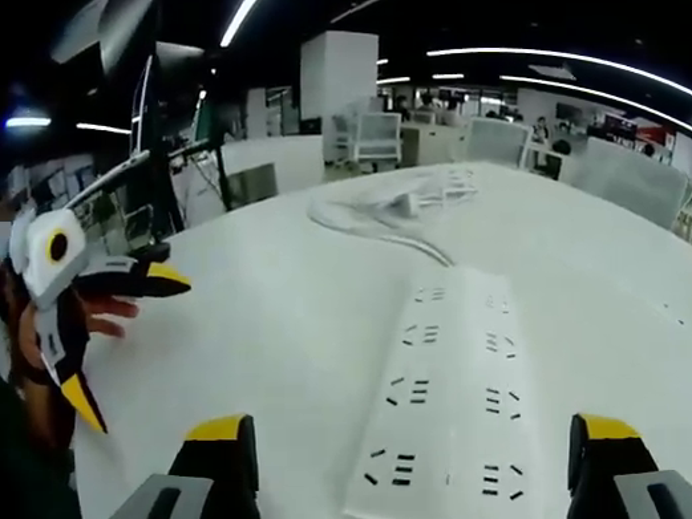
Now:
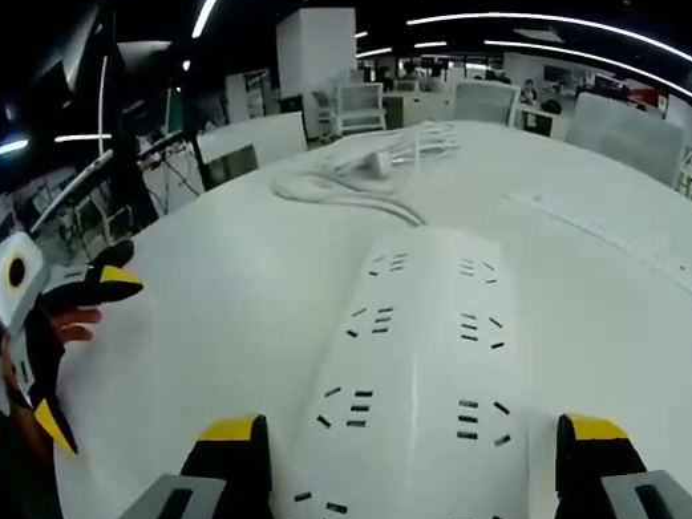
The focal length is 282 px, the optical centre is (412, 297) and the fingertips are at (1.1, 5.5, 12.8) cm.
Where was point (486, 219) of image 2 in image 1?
[504, 262]
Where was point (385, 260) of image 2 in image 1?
[428, 293]
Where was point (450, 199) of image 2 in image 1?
[473, 243]
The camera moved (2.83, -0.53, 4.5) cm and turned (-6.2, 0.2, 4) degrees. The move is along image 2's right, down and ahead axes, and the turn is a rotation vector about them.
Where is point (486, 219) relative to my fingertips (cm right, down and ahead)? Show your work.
Match in image 1: (504, 262)
Lens distortion: small
Corrected for the turn = (504, 262) rotated by (6.2, -0.2, -4) degrees = (501, 224)
Shift in x = 501 - 486 = 15 px
Pixels from centre = 501 - 412 = 89 px
Depth = (focal length × move right - pixels from centre × move ahead) / shift = (282 × 2.83 - 89 × 4.5) / 15 = (798.06 - 400.5) / 15 = 397.56 / 15 = 26.5 cm
Right of the camera ≈ 7.3 cm
Down from the camera ≈ -7.7 cm
Offset = (right, down, depth) - fingertips = (7.3, -7.7, 26.5) - (1.1, 5.5, 12.8) = (6.2, -13.2, 13.7) cm
Would closing now pinch that exact spot? no
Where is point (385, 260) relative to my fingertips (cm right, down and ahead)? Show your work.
Match in image 1: (428, 293)
Lens distortion: small
Corrected for the turn = (428, 293) rotated by (6.2, -0.2, -4) degrees = (426, 261)
Shift in x = 426 - 385 = 41 px
Pixels from centre = 426 - 412 = 14 px
Depth = (focal length × move right - pixels from centre × move ahead) / shift = (282 × 2.83 - 14 × 4.5) / 41 = (798.06 - 63) / 41 = 735.06 / 41 = 17.9 cm
Right of the camera = (x - centre x) × depth / focal length = (385 - 412) × 17.9 / 282 = -1.7 cm
Down from the camera = (y - centre y) × depth / focal length = (260 - 297) × 17.9 / 282 = -2.3 cm
Offset = (right, down, depth) - fingertips = (-1.7, -2.3, 17.9) - (1.1, 5.5, 12.8) = (-2.8, -7.8, 5.1) cm
Would closing now pinch that exact spot? no
